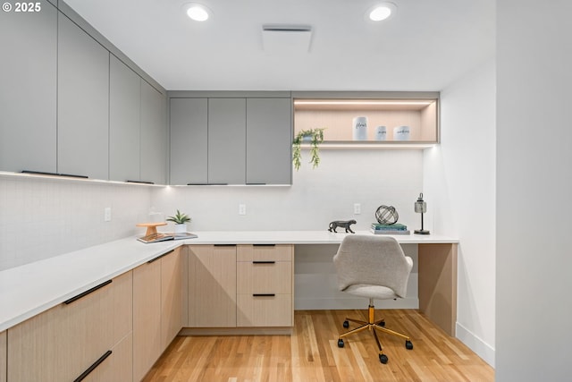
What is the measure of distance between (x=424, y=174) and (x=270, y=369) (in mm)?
2540

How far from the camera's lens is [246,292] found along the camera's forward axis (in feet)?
7.81

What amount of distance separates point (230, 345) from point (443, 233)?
7.47 feet

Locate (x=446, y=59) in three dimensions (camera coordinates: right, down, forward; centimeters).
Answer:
(127, -104, 212)

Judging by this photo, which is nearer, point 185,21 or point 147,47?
point 185,21

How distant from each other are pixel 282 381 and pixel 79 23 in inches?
103

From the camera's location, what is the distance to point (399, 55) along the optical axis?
2.05m

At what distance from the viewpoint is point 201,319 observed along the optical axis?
2.36 metres

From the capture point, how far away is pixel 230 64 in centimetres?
222

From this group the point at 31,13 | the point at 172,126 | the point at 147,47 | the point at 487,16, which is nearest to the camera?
the point at 31,13

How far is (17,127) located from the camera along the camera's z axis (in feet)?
4.07

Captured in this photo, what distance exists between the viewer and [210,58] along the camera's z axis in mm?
2115

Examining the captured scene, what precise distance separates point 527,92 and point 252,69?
75.8 inches

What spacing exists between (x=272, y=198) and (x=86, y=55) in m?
2.01

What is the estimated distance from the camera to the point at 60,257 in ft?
5.74

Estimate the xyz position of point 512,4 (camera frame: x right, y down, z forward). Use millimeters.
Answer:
(784, -643, 925)

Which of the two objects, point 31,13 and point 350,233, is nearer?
point 31,13

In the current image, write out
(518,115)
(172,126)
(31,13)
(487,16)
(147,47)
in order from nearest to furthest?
(518,115)
(31,13)
(487,16)
(147,47)
(172,126)

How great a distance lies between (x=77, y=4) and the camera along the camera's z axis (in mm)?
1513

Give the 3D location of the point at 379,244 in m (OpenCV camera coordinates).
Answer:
(0.73, 0.42, 2.10)

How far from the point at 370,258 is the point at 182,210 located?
2071mm

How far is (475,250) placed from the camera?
86.5 inches
